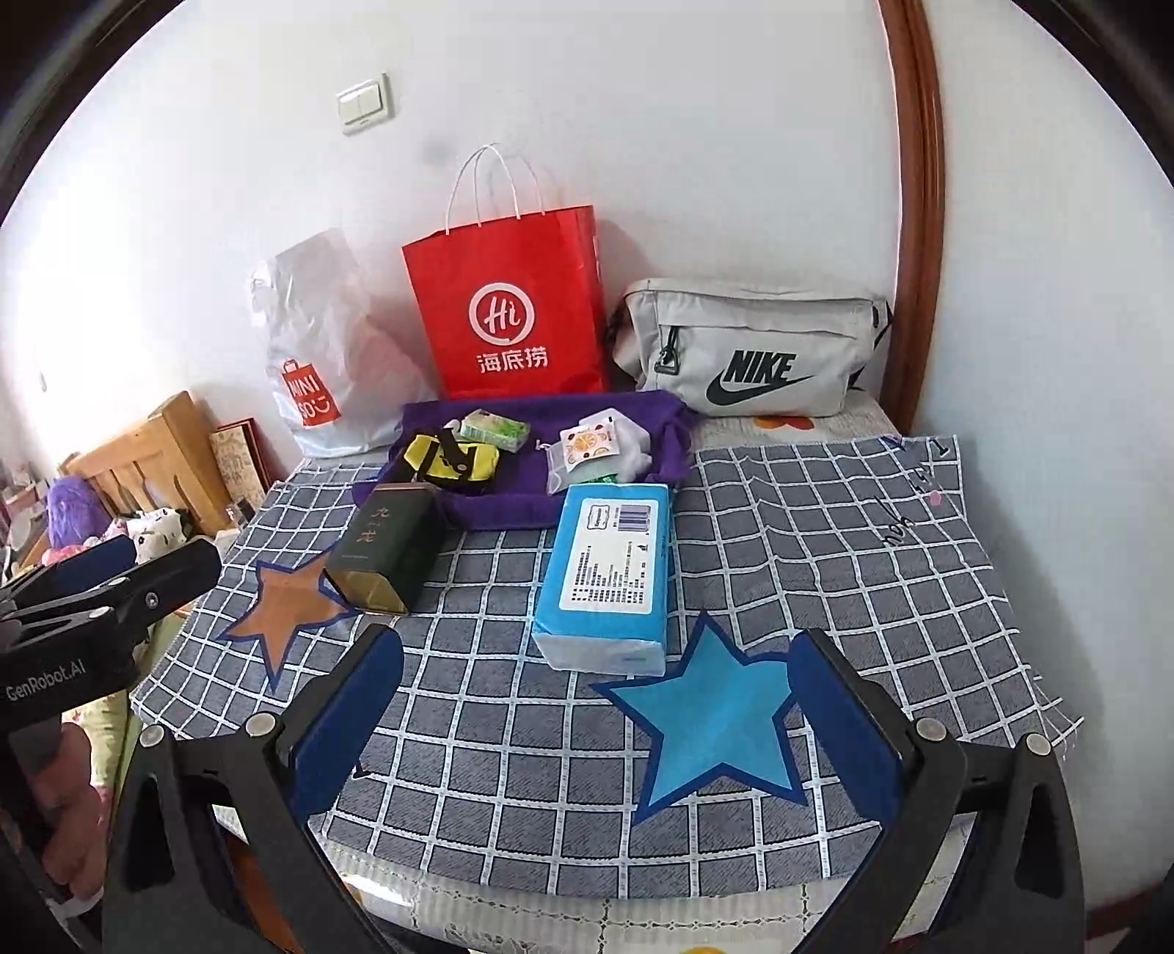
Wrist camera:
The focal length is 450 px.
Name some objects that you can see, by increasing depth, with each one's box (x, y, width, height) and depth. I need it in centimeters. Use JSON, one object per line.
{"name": "checkered tablecloth", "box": [134, 439, 940, 459], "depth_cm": 27.4}
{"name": "blue tissue pack", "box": [532, 484, 139, 192], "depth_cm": 30.4}
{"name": "dark green box", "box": [325, 483, 122, 131], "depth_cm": 35.6}
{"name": "purple fabric basket", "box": [352, 391, 344, 139], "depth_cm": 43.6}
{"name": "yellow black pouch", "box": [398, 429, 102, 65], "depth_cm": 49.9}
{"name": "white plastic bag", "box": [249, 229, 187, 228], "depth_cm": 50.8}
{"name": "beige Nike bag", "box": [611, 279, 278, 138], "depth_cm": 51.9}
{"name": "red paper bag", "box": [403, 178, 203, 220], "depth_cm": 52.1}
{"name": "green tissue packet", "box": [458, 409, 73, 44], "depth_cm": 52.7}

